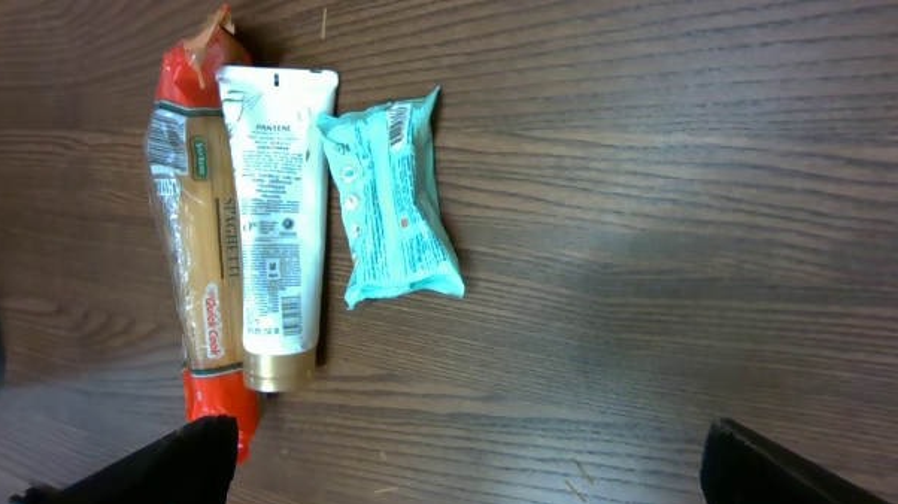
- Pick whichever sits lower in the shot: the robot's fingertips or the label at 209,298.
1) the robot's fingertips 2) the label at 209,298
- 1)
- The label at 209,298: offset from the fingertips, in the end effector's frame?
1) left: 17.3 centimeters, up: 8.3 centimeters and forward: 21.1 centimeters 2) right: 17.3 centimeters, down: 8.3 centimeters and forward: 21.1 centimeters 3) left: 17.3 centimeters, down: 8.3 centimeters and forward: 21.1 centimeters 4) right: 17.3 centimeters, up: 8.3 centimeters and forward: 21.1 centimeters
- 3)
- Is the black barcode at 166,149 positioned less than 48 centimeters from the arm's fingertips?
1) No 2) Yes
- 2)
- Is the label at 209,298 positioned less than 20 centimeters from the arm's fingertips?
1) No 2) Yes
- 1)
